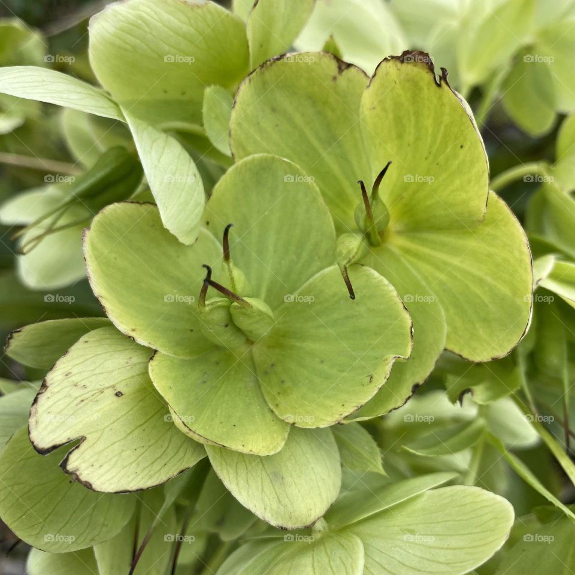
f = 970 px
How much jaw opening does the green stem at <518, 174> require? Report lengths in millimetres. ~3 mm.
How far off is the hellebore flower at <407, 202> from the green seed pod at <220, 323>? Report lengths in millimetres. ~39 mm.
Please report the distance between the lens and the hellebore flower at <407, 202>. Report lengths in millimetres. ~169 mm.
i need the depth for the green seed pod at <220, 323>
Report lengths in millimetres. ~159 mm.
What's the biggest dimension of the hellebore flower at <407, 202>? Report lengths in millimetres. ~61 mm.
